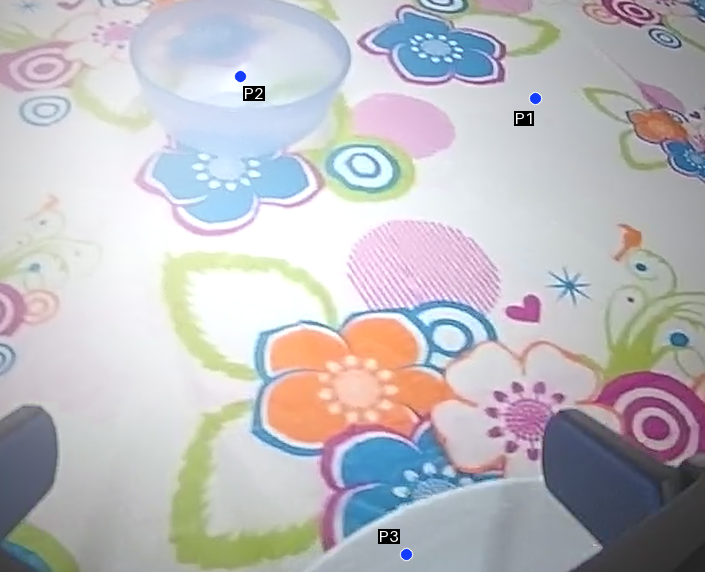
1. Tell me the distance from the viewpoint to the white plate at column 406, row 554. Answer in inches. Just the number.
7.3
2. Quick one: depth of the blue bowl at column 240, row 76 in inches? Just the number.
13.9
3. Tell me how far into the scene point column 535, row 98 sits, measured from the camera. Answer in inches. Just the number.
15.9
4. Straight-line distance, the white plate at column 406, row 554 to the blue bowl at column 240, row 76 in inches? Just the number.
9.8
